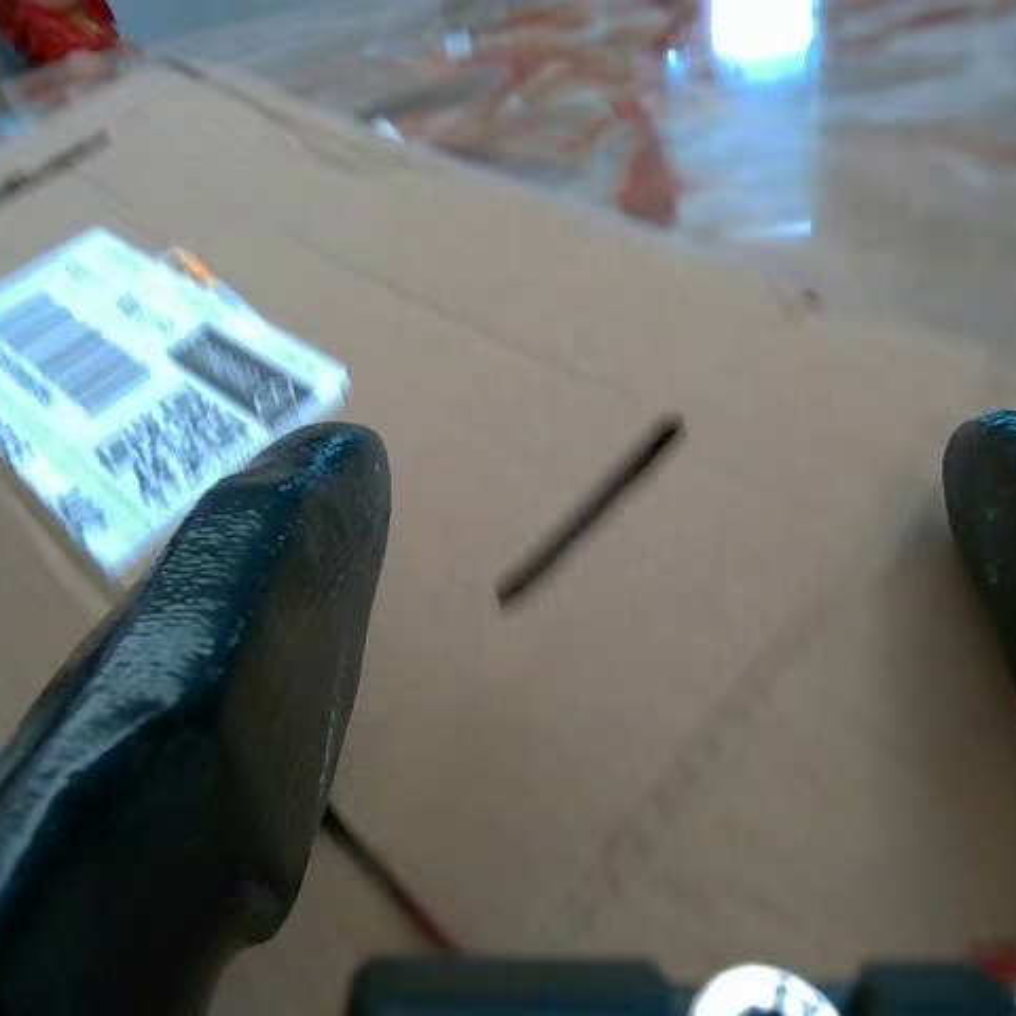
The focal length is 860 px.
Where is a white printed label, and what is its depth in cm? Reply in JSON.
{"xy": [121, 382], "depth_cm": 16.1}
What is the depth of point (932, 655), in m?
0.094
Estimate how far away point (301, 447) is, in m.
0.082
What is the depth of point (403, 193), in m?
0.191
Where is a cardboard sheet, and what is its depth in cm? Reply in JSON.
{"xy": [737, 739], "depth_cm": 9.0}
